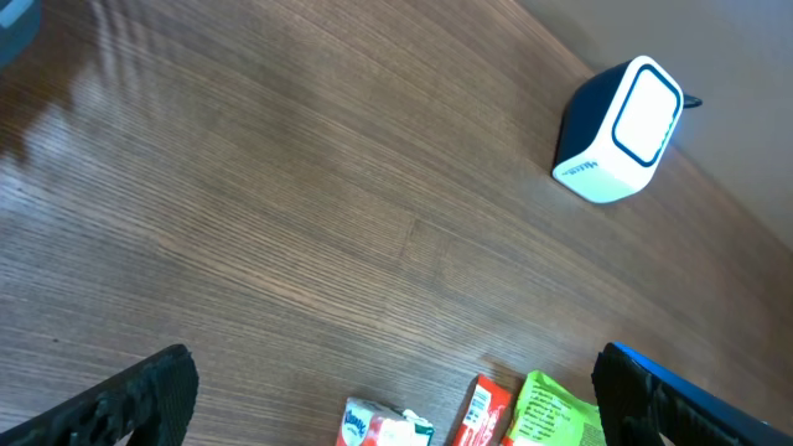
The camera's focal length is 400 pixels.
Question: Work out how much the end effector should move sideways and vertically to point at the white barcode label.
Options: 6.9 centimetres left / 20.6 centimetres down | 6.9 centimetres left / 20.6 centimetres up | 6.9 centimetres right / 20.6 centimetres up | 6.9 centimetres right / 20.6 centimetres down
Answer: 6.9 centimetres right / 20.6 centimetres down

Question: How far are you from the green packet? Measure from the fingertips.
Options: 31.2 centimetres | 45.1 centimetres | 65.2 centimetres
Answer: 31.2 centimetres

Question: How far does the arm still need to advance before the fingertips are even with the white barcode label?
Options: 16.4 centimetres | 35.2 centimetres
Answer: 16.4 centimetres

